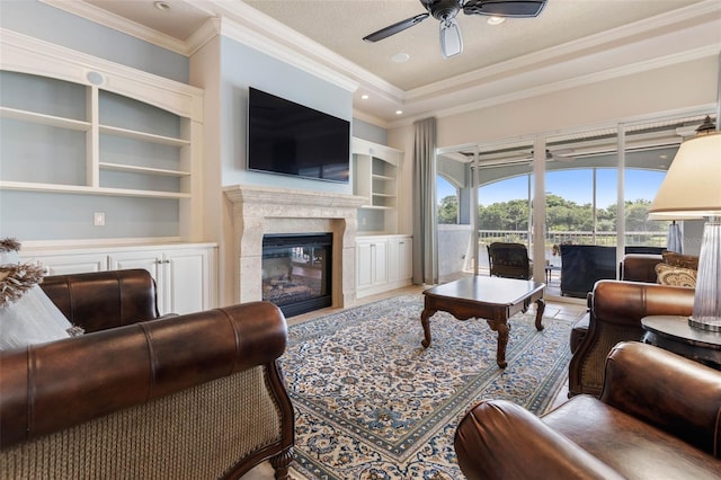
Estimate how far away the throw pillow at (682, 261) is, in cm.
220.5
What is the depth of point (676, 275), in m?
2.056
